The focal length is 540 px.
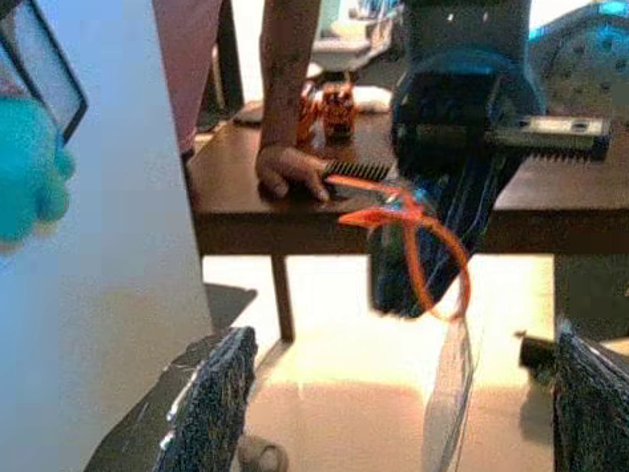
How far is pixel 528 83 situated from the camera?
21.1cm

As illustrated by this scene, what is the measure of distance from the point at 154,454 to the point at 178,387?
1.5cm

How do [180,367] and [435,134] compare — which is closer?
[180,367]

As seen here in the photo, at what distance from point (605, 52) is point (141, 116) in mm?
372

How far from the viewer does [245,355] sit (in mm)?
107

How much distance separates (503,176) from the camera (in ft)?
0.686

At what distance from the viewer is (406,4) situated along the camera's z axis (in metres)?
0.205

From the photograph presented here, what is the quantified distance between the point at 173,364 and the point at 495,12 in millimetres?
173

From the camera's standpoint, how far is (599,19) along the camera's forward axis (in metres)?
0.247

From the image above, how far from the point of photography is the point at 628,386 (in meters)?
0.086

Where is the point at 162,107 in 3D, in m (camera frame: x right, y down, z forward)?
(-0.143, -0.122, 0.517)

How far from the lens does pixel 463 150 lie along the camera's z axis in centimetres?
20.5

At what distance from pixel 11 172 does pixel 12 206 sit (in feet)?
0.070

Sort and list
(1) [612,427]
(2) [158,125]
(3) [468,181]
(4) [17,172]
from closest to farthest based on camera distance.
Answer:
(1) [612,427] → (3) [468,181] → (4) [17,172] → (2) [158,125]

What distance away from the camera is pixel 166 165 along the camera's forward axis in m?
0.531

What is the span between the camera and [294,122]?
0.793 meters

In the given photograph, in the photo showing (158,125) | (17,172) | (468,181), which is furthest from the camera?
(158,125)

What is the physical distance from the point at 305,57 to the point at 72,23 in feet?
1.431

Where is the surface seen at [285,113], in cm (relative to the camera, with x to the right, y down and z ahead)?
(-4.2, -17.5, 78.2)

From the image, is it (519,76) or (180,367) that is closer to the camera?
(180,367)

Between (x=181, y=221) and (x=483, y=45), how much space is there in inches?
16.31

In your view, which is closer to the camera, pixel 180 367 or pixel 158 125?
pixel 180 367

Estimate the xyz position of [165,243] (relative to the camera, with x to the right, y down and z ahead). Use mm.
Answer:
(-147, 8, 536)
